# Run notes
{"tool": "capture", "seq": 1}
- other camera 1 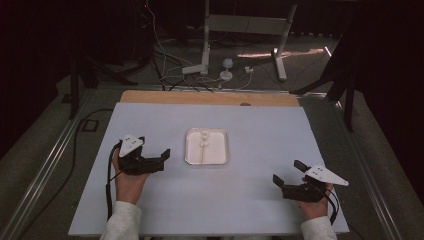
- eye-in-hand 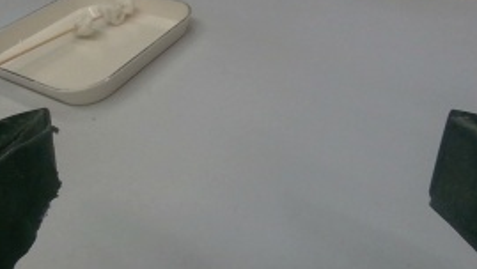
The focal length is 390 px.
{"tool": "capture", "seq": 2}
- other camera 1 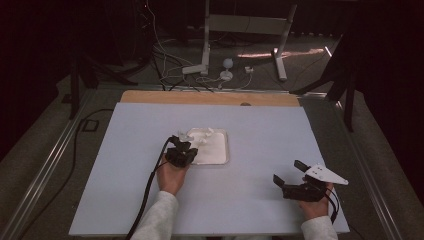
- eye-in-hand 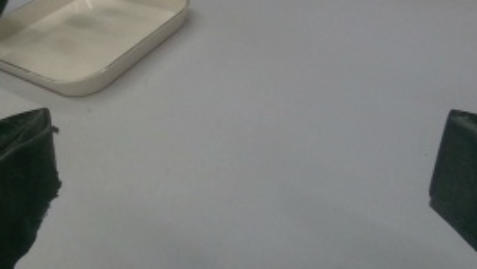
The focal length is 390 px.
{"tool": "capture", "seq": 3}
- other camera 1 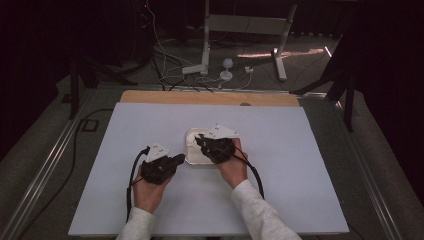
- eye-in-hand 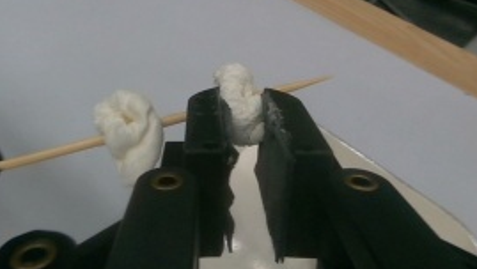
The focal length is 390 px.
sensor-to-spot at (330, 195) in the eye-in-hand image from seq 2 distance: 0.199 meters
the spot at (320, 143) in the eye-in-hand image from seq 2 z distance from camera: 0.224 meters
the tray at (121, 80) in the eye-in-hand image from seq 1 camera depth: 0.271 meters
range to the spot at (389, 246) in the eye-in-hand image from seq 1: 0.183 meters
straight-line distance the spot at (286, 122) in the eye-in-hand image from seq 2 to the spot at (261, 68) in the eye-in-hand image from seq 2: 0.061 meters
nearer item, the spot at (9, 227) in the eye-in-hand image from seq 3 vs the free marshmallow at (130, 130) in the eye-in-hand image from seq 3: the free marshmallow at (130, 130) in the eye-in-hand image from seq 3
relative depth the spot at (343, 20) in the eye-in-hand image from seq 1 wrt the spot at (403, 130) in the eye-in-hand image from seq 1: 0.103 meters
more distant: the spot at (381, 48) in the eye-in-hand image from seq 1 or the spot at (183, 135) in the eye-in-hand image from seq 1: the spot at (381, 48) in the eye-in-hand image from seq 1
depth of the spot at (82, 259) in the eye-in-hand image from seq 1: 0.180 meters
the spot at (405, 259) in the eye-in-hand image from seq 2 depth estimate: 0.175 meters
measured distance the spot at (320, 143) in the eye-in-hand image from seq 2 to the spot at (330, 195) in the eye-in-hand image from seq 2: 0.035 meters
